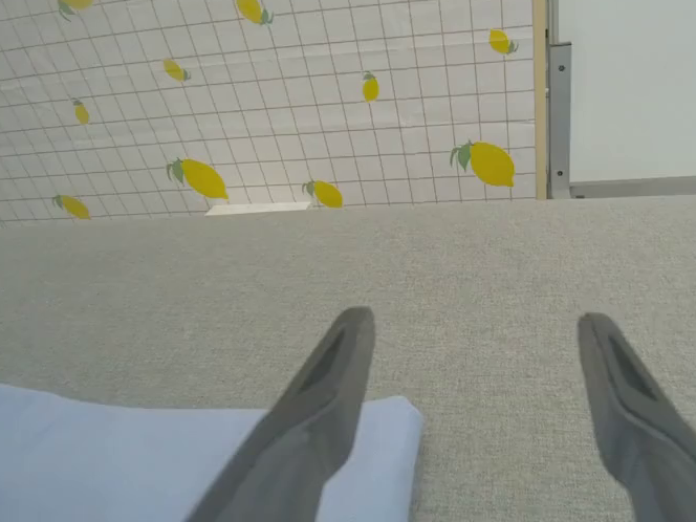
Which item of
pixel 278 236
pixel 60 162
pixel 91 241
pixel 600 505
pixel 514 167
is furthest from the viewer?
pixel 60 162

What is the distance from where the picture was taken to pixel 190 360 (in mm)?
345

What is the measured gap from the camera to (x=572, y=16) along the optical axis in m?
0.925

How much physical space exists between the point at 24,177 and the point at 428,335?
1.261 m

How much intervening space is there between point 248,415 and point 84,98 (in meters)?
1.040

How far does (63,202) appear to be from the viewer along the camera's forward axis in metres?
1.310

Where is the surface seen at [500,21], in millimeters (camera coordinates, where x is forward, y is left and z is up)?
(822, -248, 392)

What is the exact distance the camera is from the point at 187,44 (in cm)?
100.9

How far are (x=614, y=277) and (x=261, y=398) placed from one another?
0.236m

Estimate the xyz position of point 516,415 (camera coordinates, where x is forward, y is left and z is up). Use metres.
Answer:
(0.246, -0.084, -0.078)

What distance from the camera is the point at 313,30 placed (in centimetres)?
92.5

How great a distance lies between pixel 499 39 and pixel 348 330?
2.830 ft

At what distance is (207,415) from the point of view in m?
0.293

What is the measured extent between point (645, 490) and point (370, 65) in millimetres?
935

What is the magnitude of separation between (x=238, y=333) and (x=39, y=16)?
985 millimetres

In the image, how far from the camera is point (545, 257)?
0.362 metres

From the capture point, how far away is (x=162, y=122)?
1.114 metres

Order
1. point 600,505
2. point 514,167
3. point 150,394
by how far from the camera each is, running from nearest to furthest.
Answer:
point 600,505 → point 150,394 → point 514,167

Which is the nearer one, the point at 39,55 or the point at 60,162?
the point at 39,55

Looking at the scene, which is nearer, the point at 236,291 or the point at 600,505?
the point at 600,505

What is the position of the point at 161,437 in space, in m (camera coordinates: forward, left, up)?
(0.283, 0.092, -0.090)

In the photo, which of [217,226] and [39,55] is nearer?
[217,226]

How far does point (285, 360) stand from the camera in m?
0.323
